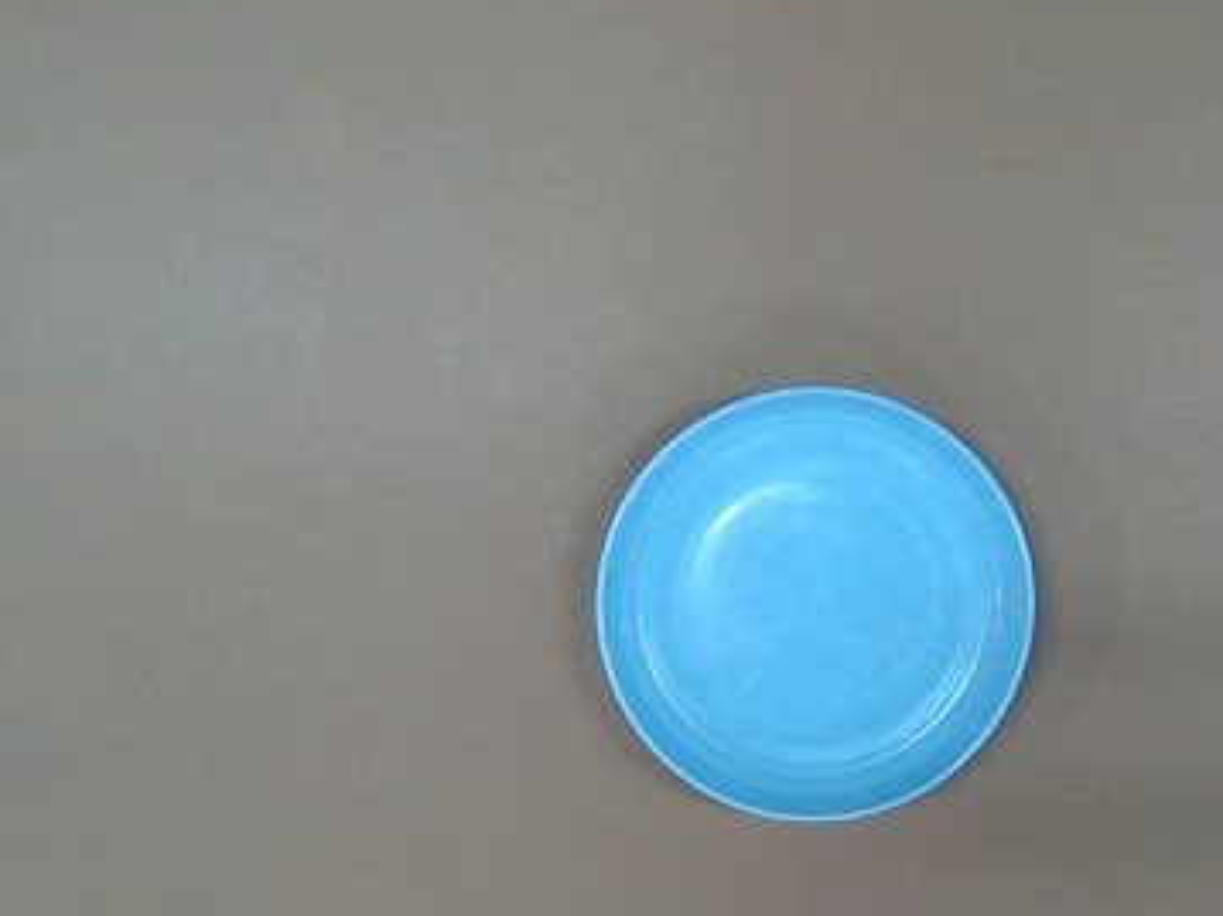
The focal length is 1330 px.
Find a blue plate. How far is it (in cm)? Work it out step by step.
Location: (818, 579)
Endpoints: (599, 603), (1033, 603)
Size in the image = 1033 − 599 = 434 px
Real size ≈ 20.1 cm
Distance from the camera = focal length × real size ÷ size in the image = 1330 × 20.1 ÷ 434 = 61.6 cm
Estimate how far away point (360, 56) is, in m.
0.59
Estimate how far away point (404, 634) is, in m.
0.63
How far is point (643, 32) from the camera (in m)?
0.60
